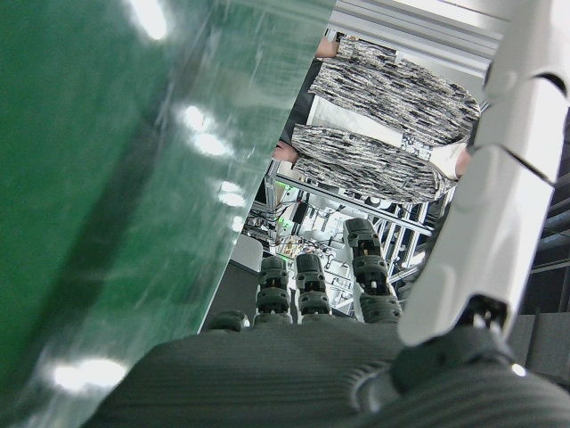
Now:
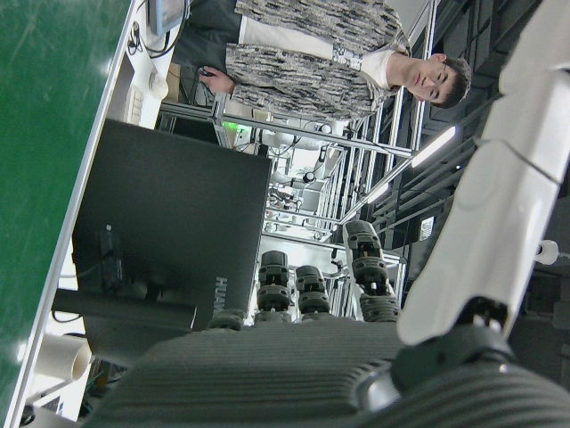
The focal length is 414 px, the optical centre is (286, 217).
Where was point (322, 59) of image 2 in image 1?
[390, 146]
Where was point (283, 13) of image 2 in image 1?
[357, 96]
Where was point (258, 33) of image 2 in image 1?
[328, 114]
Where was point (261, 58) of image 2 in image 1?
[327, 139]
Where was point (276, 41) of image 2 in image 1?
[345, 124]
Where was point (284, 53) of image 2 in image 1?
[351, 137]
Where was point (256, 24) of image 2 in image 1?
[327, 105]
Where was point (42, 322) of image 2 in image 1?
out of view
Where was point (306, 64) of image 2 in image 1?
[373, 149]
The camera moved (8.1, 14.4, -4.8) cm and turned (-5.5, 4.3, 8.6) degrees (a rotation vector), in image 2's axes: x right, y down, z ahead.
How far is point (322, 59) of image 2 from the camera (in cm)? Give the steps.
Same point in image 1: (390, 146)
Lens distortion: small
Without the rotation = (390, 146) rotated by (5.5, -4.3, -8.6) degrees = (345, 93)
Parallax in y = 93 − 59 = 34 px
Pixels from centre = 93 − 217 = -124 px
Depth = (focal length × move down − pixels from centre × move ahead) / parallax = (414 × 14.4 − (-124) × (-4.8)) / 34 = (5961.6 − 595.2) / 34 = 5366.4 / 34 = 157.8 cm
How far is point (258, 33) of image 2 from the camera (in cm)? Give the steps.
Same point in image 1: (328, 114)
Lens distortion: small
Without the rotation = (328, 114) rotated by (5.5, -4.3, -8.6) degrees = (278, 68)
Parallax in y = 68 − 33 = 35 px
Pixels from centre = 68 − 217 = -149 px
Depth = (focal length × move down − pixels from centre × move ahead) / parallax = (414 × 14.4 − (-149) × (-4.8)) / 35 = (5961.6 − 715.2) / 35 = 5246.4 / 35 = 149.9 cm
